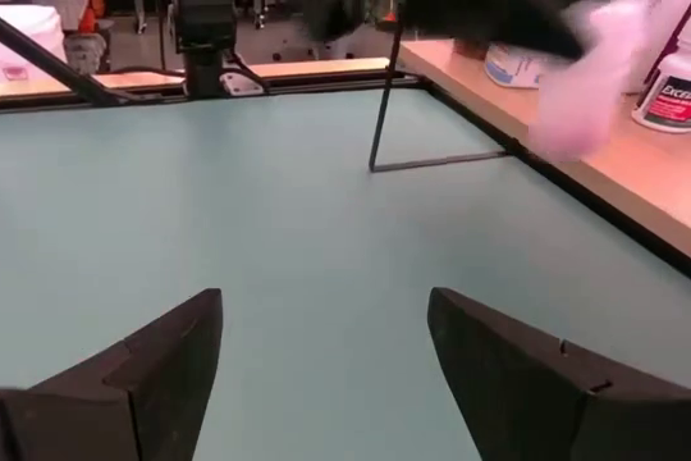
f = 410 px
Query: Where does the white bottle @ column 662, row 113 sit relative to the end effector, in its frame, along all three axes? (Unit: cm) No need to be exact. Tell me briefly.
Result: Shift 23 cm right, 4 cm up and 17 cm forward.
